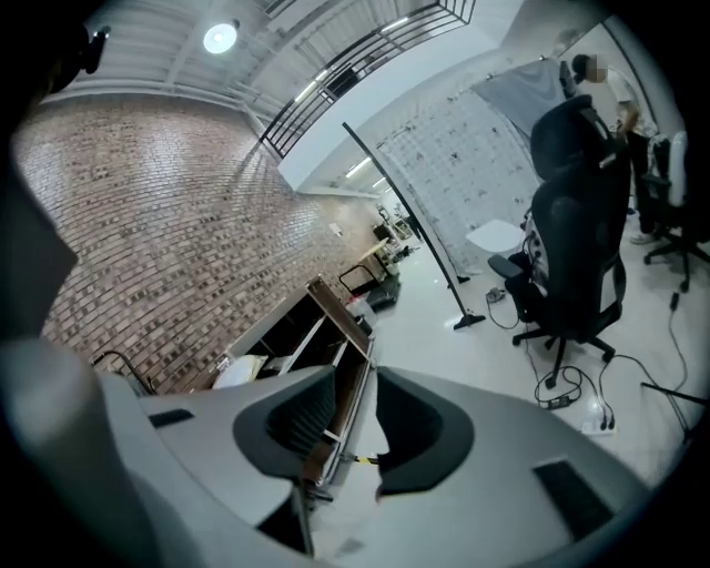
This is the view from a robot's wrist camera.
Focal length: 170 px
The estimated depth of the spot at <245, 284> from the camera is 138.5 cm.
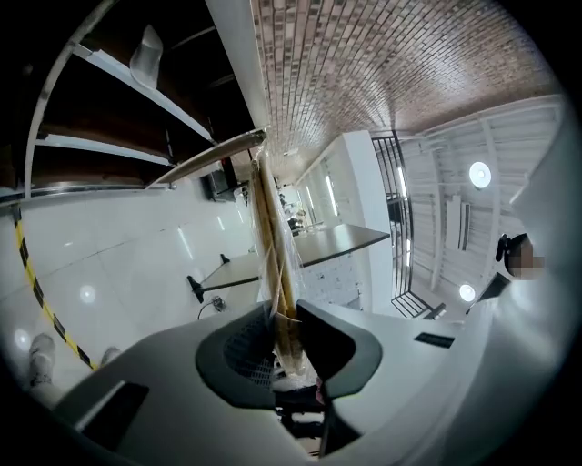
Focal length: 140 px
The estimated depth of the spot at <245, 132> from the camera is 60.8 cm.
